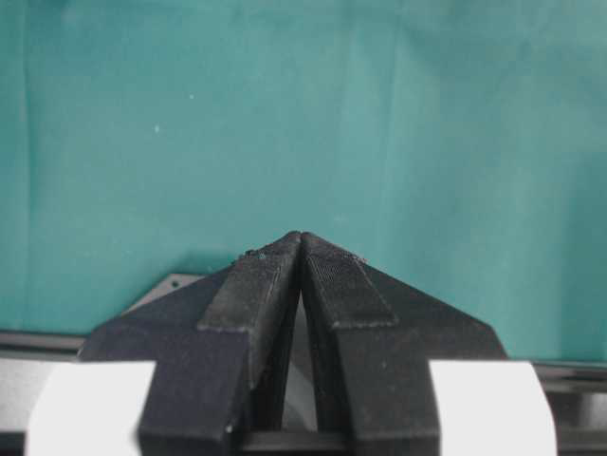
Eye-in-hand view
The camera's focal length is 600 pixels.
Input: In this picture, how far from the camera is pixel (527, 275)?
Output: About 46.1 centimetres from the camera.
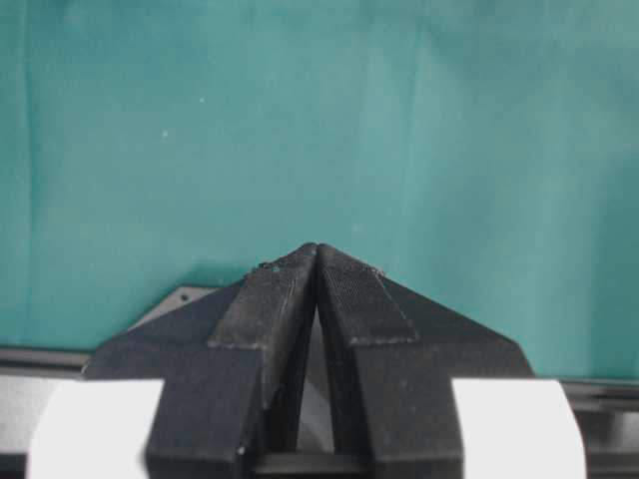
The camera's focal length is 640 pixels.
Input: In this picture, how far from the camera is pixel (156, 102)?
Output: About 41.7 centimetres from the camera.
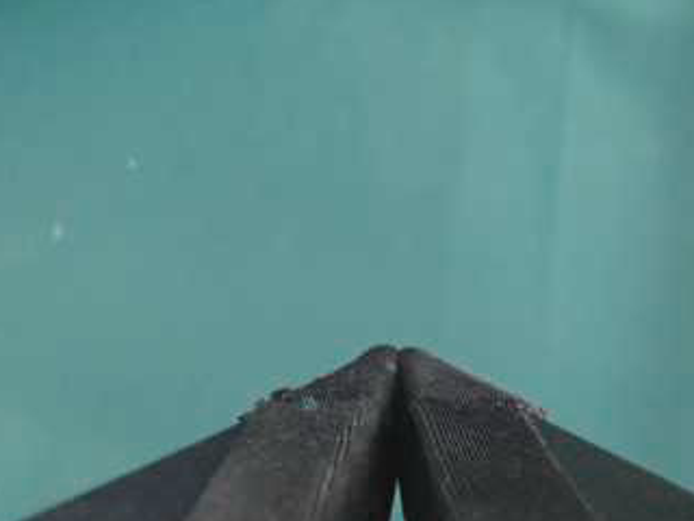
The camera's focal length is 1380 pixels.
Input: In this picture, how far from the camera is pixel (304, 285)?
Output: About 42.4 centimetres from the camera.
